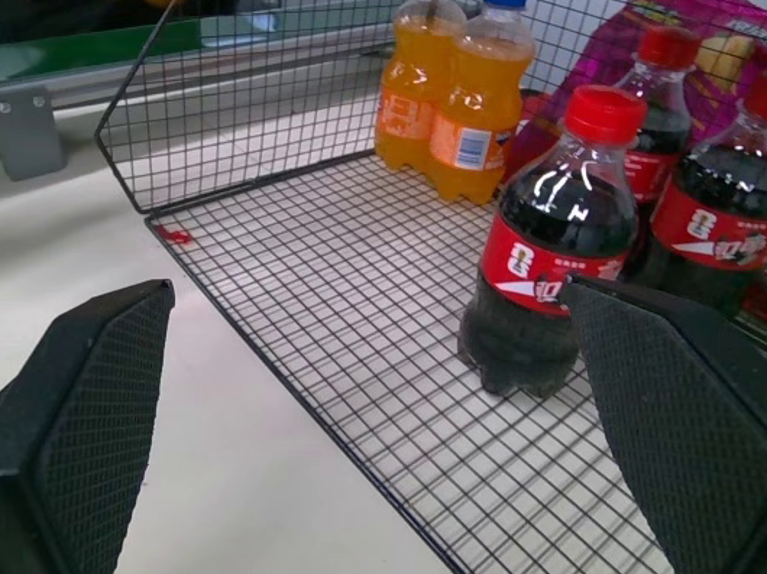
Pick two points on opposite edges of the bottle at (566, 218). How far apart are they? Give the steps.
True size ≈ 14.7 cm
Edges: (515, 385), (608, 87)
Size in the image = √((608 - 515)² + (385 - 87)²) = 312 px
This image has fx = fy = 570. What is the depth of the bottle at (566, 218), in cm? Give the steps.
Distance from the camera = focal length × true size / size in the image = 570 × 14.7 / 312 = 26.9 cm
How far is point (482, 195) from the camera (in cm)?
44.7
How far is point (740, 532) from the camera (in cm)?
6.2
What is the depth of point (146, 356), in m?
0.086
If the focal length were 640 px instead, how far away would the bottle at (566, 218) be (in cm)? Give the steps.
Distance from the camera = focal length × true size / size in the image = 640 × 14.7 / 312 = 30.2 cm
